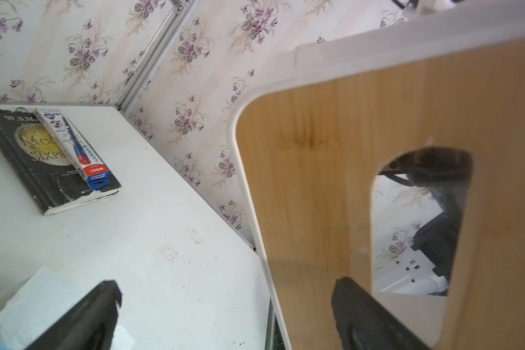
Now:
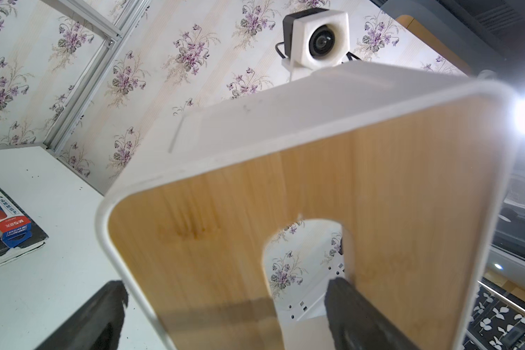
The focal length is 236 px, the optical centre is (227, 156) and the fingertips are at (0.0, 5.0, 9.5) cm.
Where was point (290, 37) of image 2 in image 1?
out of view
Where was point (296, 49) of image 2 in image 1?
out of view
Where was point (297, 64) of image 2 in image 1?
[427, 10]
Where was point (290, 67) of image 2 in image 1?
[414, 16]
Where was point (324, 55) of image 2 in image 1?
out of view
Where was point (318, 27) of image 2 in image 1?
out of view
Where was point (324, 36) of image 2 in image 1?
out of view
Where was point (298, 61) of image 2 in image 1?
[430, 6]
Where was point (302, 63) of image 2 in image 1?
[434, 8]
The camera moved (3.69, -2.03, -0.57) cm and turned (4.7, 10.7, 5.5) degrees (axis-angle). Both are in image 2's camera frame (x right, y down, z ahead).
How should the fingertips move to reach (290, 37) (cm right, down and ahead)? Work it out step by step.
Match in image 1: out of view, so can't triangulate
Estimated depth ≈ 19.0 cm
Right of the camera ≈ 5.0 cm
Down from the camera ≈ -9.0 cm
From the fingertips = (right, down, depth) − fingertips = (5.0, -9.0, 19.0) − (0.0, 5.0, 9.5) = (5.0, -14.0, 9.5) cm
Would closing now pinch that exact spot? no
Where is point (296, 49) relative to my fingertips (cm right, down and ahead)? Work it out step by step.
Match in image 1: out of view, so can't triangulate
Estimated depth ≈ 18.3 cm
Right of the camera ≈ 5.3 cm
Down from the camera ≈ -7.7 cm
From the fingertips = (right, down, depth) − fingertips = (5.3, -7.7, 18.3) − (0.0, 5.0, 9.5) = (5.3, -12.7, 8.8) cm
Would closing now pinch that exact spot? no
